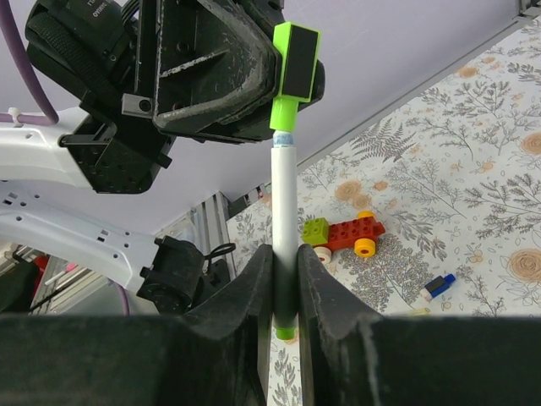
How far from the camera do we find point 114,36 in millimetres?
242

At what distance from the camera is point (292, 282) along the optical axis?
126 mm

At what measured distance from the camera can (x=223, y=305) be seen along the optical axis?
0.278ft

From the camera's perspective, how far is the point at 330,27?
2.158ft

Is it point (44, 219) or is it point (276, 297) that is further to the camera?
point (44, 219)

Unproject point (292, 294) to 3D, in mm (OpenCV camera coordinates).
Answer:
(8, 32, 126)

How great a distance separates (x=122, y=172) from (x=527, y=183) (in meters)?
0.45

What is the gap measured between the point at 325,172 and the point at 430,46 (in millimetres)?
346

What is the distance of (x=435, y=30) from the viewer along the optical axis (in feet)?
2.29

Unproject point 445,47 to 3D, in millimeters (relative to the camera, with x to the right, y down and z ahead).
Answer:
(353, -313, 721)

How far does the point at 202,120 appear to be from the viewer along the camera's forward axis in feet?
0.54

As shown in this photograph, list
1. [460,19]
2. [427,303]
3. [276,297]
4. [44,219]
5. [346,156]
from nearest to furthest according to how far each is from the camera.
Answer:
[276,297], [427,303], [44,219], [346,156], [460,19]

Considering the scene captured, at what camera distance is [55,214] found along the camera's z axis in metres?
0.43

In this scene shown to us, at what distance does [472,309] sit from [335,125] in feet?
1.63

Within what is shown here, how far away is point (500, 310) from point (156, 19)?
0.39 metres

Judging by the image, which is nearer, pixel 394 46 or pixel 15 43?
pixel 15 43

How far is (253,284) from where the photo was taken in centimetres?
9.9
